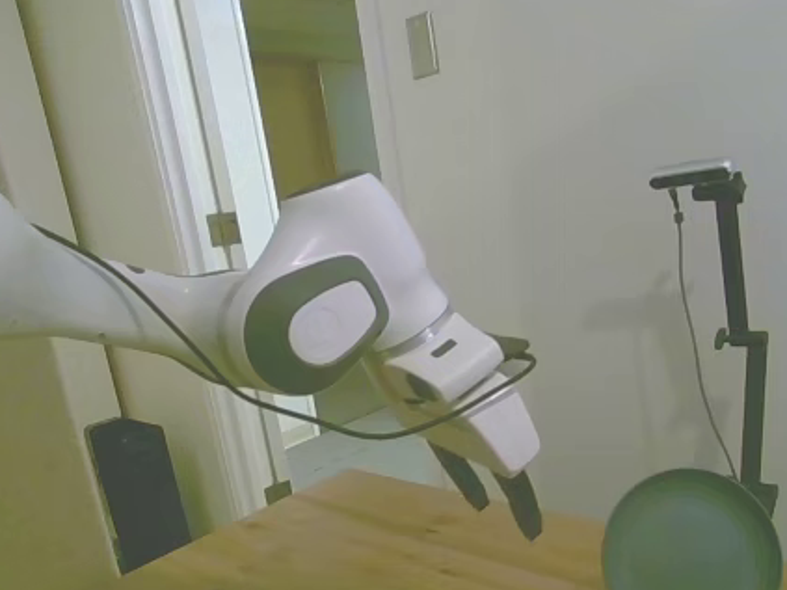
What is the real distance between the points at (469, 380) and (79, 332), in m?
0.281
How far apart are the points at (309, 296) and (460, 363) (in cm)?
12.3
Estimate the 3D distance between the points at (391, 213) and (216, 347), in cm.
16.2
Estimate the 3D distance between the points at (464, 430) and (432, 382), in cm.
6.3
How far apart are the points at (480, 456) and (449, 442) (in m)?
0.050
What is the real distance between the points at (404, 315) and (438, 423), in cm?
11.2
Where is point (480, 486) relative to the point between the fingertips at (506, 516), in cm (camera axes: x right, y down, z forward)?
-2.4, -2.4, 2.8
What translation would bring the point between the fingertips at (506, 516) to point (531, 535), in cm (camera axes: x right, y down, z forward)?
1.8, 0.9, -4.4
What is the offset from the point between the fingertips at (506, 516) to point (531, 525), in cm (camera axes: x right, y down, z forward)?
1.8, 0.0, -4.8
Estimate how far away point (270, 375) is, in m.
0.499
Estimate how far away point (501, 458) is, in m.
0.557
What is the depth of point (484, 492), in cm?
72.7
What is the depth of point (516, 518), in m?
0.641
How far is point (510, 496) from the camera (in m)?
0.621
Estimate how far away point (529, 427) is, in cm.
56.6
